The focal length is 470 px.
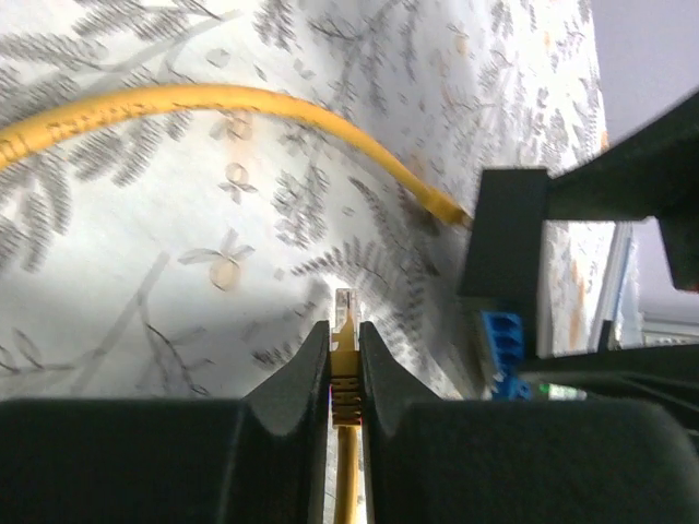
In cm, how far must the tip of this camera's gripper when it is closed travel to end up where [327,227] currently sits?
3.5

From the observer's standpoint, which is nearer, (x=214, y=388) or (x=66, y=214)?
(x=66, y=214)

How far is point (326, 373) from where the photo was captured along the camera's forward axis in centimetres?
10.6

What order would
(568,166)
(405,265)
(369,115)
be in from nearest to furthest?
(369,115) < (405,265) < (568,166)

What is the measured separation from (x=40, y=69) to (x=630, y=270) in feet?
2.56

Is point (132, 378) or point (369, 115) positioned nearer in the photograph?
point (132, 378)

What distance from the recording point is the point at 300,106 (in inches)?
5.64

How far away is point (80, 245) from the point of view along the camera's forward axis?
9.9cm

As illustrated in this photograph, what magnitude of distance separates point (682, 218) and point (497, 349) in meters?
0.11

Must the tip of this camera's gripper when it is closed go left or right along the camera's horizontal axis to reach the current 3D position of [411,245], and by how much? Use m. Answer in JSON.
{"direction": "right", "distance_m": 0.028}

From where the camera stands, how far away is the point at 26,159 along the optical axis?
3.58 inches

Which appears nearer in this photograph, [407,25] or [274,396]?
[274,396]

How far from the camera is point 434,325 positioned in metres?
0.22

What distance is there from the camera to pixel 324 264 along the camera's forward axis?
160 millimetres

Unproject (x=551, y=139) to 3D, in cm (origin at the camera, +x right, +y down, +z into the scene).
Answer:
(15.7, -9.6, 36.4)

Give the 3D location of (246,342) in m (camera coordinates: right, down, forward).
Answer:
(-0.030, 0.023, 0.135)

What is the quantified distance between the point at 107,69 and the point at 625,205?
0.698 ft

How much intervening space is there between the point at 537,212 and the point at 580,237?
306mm

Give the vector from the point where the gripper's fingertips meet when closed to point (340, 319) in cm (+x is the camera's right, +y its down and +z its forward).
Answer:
(-0.2, -0.3, -0.5)

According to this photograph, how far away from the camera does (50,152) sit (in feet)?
0.31

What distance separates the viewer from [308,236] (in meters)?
0.15

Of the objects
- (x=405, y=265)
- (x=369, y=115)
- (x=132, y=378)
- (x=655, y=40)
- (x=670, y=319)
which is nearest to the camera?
(x=132, y=378)

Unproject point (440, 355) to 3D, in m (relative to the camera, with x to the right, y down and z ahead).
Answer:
(0.045, 0.046, 0.230)

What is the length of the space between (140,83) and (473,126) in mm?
185

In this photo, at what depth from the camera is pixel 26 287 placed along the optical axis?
0.301 ft

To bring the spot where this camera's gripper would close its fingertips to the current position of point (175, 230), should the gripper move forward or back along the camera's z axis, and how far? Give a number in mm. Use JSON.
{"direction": "back", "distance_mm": 33}

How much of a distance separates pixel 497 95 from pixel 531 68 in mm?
70
